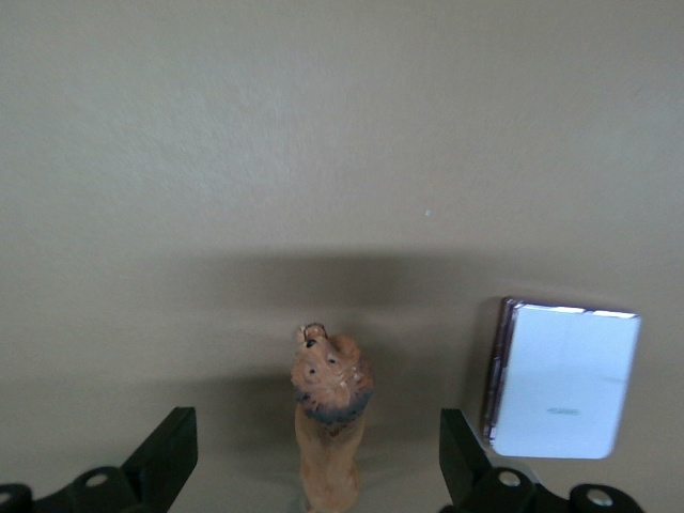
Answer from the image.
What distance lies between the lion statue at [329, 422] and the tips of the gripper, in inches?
0.2 in
